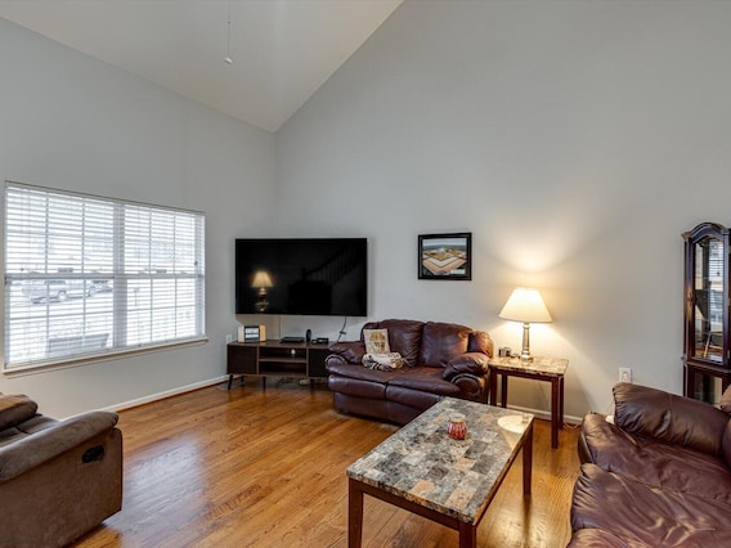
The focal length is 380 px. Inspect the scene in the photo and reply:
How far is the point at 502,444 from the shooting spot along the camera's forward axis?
6.53ft

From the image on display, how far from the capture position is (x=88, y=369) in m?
3.58

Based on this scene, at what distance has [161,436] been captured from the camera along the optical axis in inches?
127

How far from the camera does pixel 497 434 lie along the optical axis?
213 centimetres

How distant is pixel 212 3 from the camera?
3565 mm

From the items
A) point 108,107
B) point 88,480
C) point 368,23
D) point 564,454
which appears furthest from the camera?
point 368,23

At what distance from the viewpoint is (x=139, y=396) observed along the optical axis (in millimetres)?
3958

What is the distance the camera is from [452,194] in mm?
4155

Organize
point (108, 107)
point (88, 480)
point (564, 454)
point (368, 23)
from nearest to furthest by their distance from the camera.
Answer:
point (88, 480)
point (564, 454)
point (108, 107)
point (368, 23)

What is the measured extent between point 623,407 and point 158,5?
475 centimetres

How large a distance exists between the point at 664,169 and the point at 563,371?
191 centimetres

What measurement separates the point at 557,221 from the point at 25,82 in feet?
15.8

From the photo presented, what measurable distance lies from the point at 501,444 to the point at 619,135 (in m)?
2.93

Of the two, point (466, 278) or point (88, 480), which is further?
point (466, 278)

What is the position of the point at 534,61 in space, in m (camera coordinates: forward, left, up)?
(3.67, -1.66, 2.09)

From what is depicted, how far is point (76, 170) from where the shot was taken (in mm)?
3504

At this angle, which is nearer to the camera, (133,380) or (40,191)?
(40,191)

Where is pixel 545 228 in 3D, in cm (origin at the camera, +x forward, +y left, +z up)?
(365, -176, 45)

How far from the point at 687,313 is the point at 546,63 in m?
2.57

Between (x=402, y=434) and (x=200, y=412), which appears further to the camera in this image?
(x=200, y=412)

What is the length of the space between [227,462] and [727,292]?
380 centimetres

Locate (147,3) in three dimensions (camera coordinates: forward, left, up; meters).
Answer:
(3.32, 1.90, 2.36)

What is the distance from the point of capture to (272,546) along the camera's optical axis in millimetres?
1947
